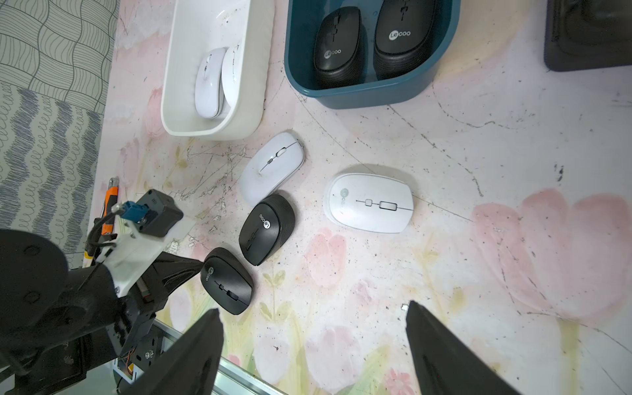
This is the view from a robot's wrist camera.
After a 180-degree roll of the camera about its lens axis, is the rounder white mouse at pixel [369, 201] pictured to the left or right of the slim white mouse at pixel [273, 168]?
A. right
B. left
Answer: B
Someone behind the camera is looking at the slim white mouse at pixel [273, 168]. Which way should they turn their head to see the rounder white mouse at pixel [369, 201], left or right?
A. right
B. left
Answer: A
